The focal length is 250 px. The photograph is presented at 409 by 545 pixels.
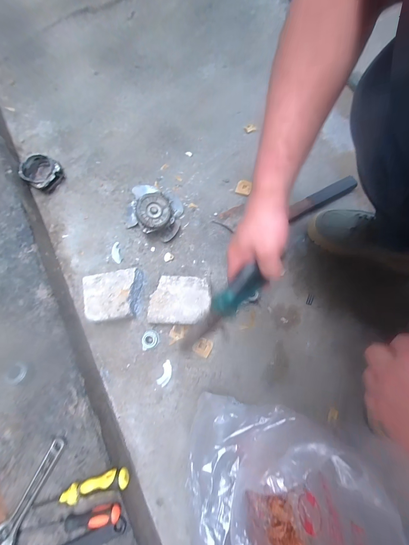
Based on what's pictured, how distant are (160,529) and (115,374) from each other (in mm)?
308

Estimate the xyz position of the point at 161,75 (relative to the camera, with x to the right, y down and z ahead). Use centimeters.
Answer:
(-13.5, -61.7, 78.0)

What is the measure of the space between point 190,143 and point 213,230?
0.276m

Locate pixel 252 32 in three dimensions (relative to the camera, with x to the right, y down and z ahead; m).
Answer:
(0.153, -0.773, 0.804)

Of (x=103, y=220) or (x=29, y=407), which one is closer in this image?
(x=29, y=407)

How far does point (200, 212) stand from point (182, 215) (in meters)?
0.050

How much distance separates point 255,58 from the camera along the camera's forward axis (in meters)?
0.788

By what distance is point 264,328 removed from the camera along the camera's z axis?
0.578m

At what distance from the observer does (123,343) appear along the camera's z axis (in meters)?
0.582

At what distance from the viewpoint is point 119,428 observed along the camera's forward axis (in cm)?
53.9

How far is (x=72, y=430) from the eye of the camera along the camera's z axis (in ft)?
1.526

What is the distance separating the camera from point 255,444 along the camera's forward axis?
0.372 metres

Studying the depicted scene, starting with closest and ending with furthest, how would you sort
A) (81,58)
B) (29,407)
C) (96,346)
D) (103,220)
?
(29,407) < (96,346) < (103,220) < (81,58)

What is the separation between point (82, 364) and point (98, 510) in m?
0.242

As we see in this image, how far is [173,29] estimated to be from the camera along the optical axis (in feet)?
2.648

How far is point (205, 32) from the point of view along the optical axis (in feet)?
2.671

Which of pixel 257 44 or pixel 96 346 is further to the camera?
pixel 257 44

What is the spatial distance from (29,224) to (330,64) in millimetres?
625

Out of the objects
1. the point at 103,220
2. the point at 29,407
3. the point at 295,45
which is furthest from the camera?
the point at 103,220

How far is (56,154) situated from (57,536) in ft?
2.774

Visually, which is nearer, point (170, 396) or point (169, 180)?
point (170, 396)

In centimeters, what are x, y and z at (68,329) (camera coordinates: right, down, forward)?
(-28.3, 12.0, 51.8)

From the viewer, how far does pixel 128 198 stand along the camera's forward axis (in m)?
0.676
